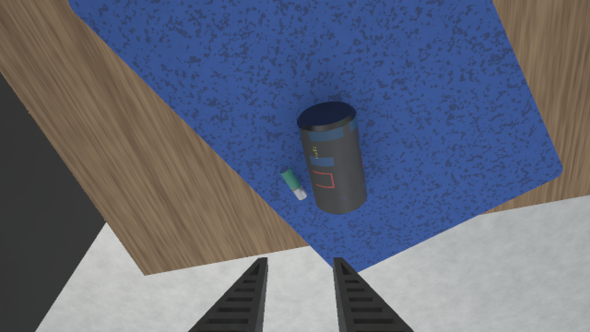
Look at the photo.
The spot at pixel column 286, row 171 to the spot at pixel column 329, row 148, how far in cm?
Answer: 9.6
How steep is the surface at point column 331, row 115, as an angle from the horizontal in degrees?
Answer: 90
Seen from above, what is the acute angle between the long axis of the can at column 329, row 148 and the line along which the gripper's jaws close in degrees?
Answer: 78
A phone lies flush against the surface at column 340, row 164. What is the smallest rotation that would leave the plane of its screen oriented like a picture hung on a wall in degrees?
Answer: 79
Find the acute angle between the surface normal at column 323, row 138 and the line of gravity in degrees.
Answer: 12
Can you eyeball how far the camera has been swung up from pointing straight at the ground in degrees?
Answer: 33
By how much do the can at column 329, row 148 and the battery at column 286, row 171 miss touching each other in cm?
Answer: 1.9
